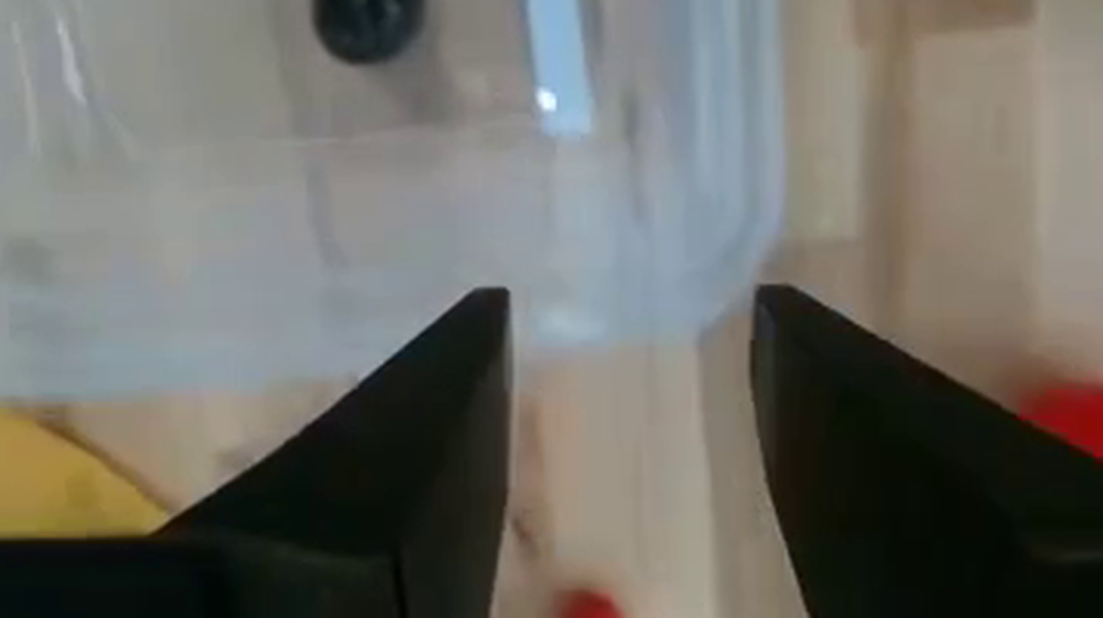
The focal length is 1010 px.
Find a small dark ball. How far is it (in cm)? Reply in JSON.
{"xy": [366, 13], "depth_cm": 23.1}
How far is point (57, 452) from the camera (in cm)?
26.6
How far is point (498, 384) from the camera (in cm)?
8.9
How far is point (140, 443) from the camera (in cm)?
27.1
